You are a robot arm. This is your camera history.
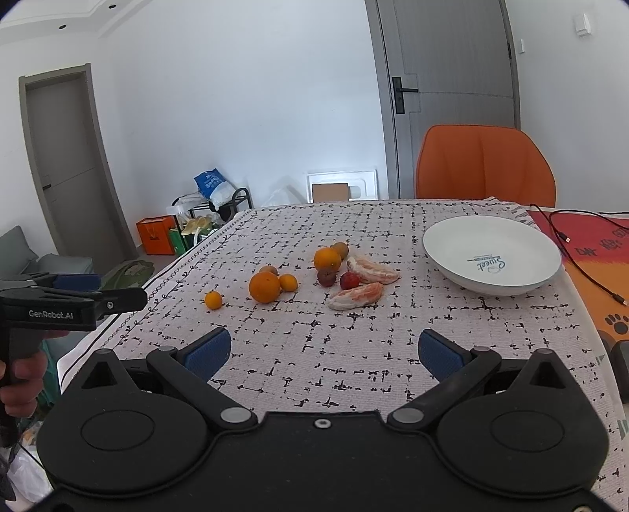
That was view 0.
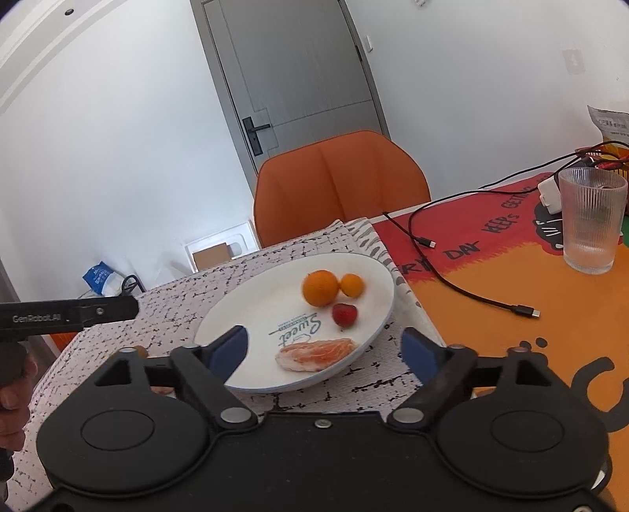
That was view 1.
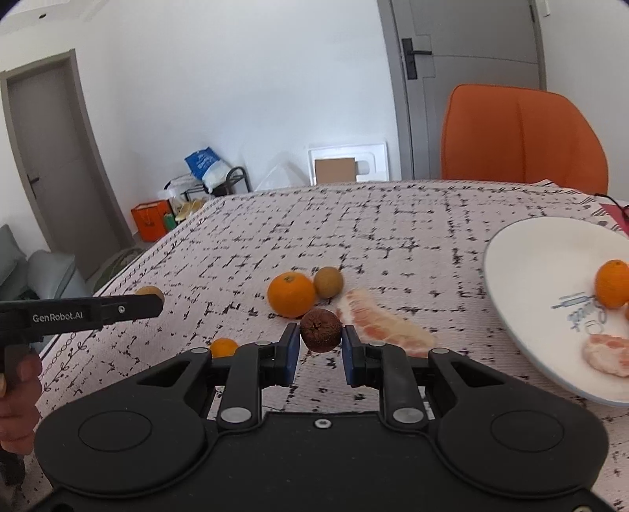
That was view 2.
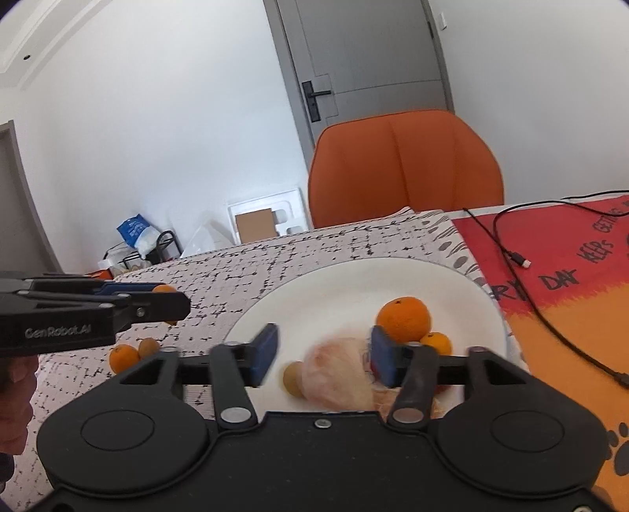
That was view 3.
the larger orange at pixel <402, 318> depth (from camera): 0.20 m
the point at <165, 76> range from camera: 1.37 m
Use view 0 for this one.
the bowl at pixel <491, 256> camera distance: 0.39 m
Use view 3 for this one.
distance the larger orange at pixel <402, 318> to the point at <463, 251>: 0.15 m
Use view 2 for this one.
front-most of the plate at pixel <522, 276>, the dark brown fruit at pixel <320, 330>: the dark brown fruit
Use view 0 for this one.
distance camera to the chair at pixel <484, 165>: 0.81 m
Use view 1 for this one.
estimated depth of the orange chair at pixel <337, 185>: 0.82 m
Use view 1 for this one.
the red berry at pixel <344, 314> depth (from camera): 0.26 m
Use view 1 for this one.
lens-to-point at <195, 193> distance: 1.66 m
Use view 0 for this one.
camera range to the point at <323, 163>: 1.89 m
